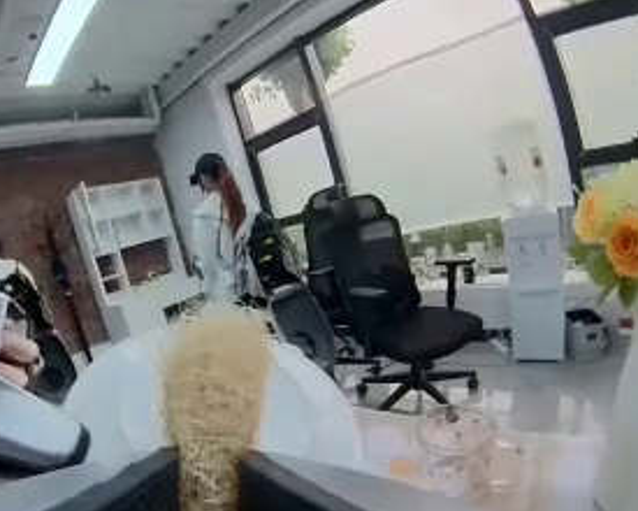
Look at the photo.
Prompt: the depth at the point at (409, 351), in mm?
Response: approx. 1544 mm

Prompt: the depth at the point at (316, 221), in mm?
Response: approx. 2445 mm

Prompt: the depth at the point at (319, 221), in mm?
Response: approx. 2404 mm

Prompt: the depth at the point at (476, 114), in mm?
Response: approx. 2437 mm

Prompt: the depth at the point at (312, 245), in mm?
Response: approx. 2436 mm

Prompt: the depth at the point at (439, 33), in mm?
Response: approx. 2385 mm

